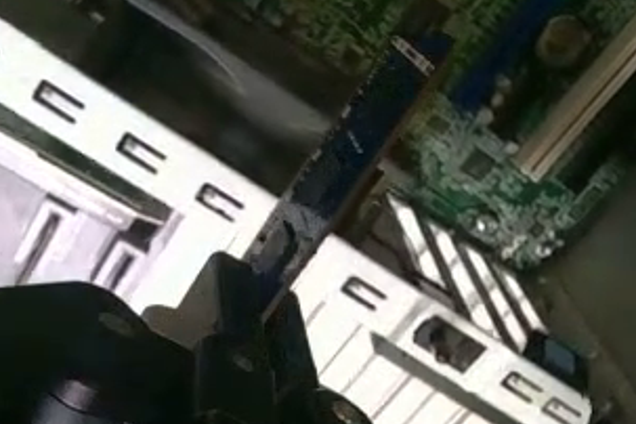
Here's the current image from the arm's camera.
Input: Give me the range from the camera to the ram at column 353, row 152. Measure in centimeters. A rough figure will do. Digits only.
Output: 14
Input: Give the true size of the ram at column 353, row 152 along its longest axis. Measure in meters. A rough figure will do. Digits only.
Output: 0.05
